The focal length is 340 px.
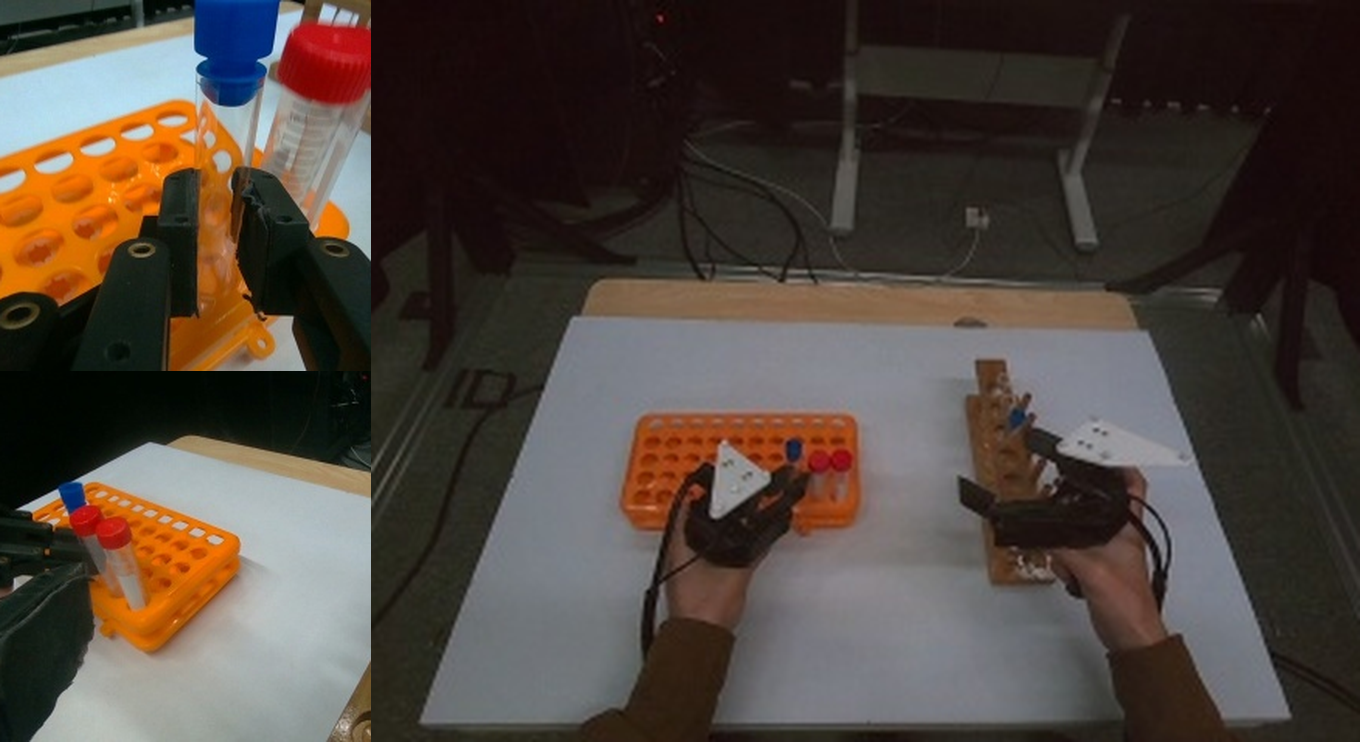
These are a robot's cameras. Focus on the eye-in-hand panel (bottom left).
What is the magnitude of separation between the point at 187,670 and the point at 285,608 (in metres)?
0.098

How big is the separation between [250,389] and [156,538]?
1.405 metres

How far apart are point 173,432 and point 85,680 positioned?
57.45 inches

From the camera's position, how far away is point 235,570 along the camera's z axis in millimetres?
313

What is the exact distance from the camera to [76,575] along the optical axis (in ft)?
0.270

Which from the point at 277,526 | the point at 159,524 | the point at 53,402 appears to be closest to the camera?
the point at 159,524

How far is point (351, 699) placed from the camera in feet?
0.446

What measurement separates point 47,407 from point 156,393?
20.42 inches

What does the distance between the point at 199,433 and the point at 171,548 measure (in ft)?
4.906

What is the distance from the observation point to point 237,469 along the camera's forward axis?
1.642ft

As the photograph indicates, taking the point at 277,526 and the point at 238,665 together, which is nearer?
the point at 238,665

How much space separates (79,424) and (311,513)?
40.40 inches

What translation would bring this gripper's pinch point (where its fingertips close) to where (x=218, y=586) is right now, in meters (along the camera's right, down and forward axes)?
(0.010, 0.021, 0.190)

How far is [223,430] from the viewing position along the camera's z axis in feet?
5.507

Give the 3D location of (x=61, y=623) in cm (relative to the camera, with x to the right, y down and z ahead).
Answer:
(-2.7, 1.5, 7.6)

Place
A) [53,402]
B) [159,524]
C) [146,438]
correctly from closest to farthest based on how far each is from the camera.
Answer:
1. [159,524]
2. [53,402]
3. [146,438]

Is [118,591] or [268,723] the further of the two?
[118,591]

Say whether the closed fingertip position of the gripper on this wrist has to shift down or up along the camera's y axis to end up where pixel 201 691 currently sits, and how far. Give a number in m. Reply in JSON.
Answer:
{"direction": "down", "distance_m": 0.092}

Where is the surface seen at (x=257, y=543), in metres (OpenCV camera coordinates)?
(0.079, -0.014, 0.359)

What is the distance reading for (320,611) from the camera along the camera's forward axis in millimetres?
274

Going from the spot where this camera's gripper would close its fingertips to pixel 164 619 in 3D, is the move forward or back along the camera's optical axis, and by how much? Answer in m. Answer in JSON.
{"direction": "forward", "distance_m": 0.144}

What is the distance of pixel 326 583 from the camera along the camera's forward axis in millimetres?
296

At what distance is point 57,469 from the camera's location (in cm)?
115.4

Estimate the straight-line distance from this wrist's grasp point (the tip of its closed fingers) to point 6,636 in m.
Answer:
0.072

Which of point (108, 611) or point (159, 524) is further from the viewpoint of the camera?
point (159, 524)

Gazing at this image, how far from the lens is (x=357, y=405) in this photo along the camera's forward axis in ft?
5.476

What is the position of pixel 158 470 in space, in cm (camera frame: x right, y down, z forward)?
(-4.2, -13.8, 54.9)
